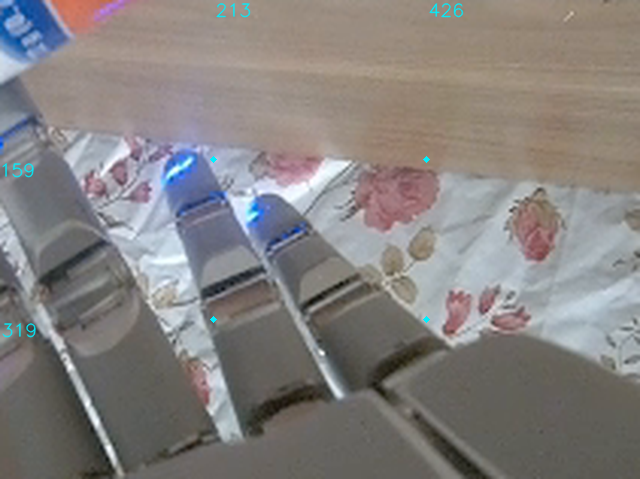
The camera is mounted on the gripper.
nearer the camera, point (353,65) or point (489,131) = point (353,65)
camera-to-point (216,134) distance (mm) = 541
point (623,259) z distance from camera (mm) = 502
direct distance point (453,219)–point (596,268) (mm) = 94
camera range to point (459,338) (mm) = 503
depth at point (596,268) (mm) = 503
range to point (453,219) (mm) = 530
